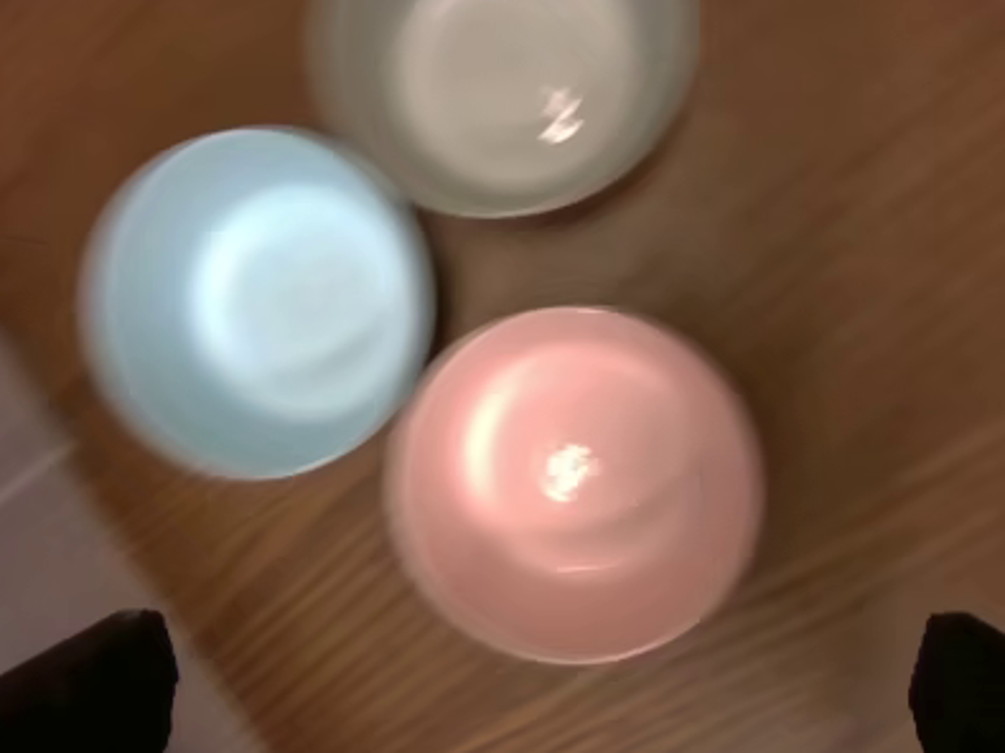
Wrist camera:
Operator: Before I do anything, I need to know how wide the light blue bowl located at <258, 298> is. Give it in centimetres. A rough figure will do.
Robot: Around 13 cm across.
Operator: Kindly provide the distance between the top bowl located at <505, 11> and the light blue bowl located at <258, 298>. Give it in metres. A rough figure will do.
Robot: Best guess: 0.15 m.
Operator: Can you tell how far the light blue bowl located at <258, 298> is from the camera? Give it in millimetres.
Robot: The light blue bowl located at <258, 298> sits about 343 mm away.
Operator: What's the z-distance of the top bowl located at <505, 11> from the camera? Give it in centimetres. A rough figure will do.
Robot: Maybe 32 cm.
